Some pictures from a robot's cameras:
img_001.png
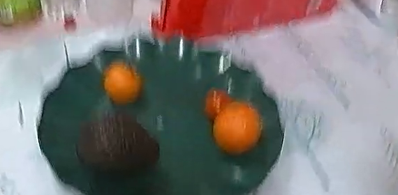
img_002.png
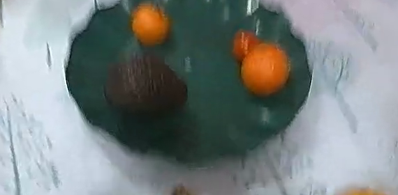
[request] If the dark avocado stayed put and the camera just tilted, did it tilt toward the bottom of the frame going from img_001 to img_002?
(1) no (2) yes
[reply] 2
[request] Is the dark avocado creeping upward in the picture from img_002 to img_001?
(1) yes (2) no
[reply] 2
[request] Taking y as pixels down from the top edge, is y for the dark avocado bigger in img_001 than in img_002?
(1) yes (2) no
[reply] 1
